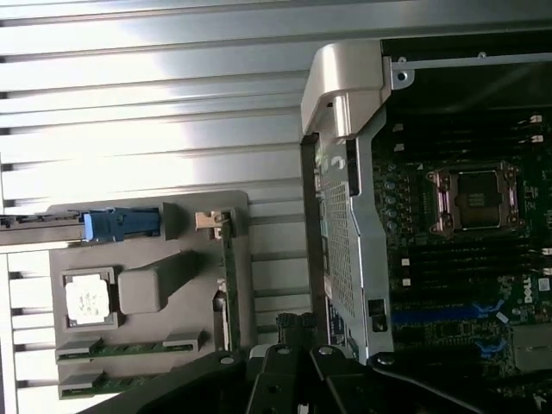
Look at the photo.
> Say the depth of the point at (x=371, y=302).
Approximately 20.5 centimetres
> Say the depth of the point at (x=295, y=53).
Approximately 37.3 centimetres
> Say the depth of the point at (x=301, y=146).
Approximately 35.5 centimetres
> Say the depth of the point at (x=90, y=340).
Approximately 35.9 centimetres
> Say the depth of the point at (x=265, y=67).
Approximately 37.3 centimetres
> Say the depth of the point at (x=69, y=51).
Approximately 37.3 centimetres
